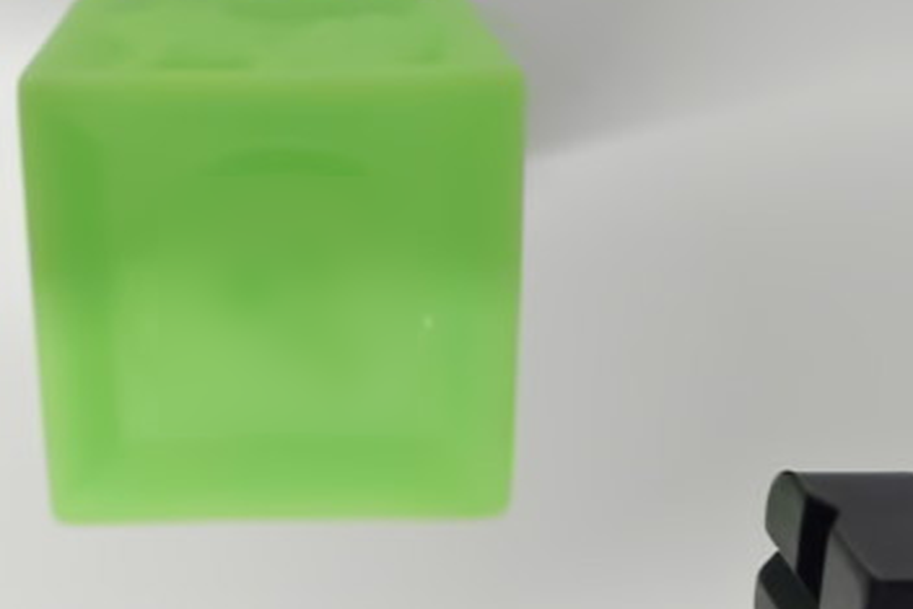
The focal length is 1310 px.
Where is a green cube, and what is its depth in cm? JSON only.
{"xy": [276, 167], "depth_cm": 14.3}
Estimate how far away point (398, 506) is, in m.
0.154
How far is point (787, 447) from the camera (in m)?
0.265
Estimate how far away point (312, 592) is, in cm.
27.7
